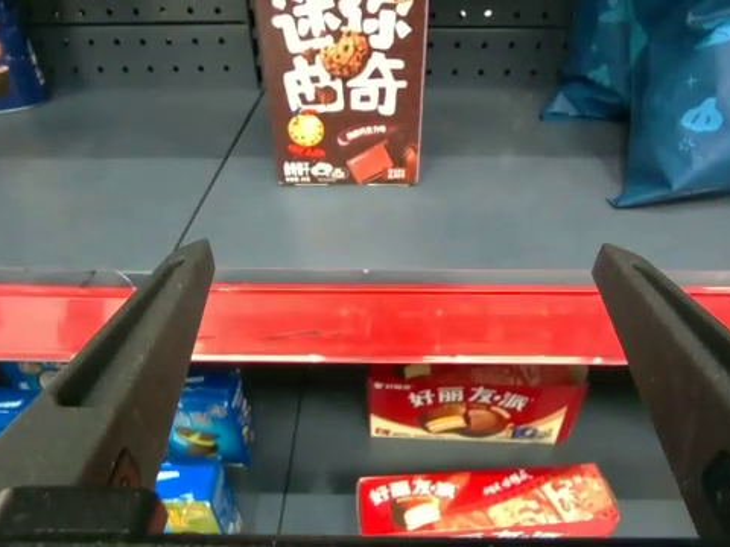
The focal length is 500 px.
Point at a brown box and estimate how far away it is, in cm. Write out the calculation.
Pixel: (341, 46)
Endpoints: (268, 92), (422, 92)
Apparent size = 422 - 268 = 154 px
Real size ≈ 9.4 cm
Depth = focal length × real size / apparent size = 500 × 9.4 / 154 = 30.5 cm
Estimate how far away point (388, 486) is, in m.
0.498
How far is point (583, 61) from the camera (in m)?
0.402
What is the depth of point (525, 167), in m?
0.353
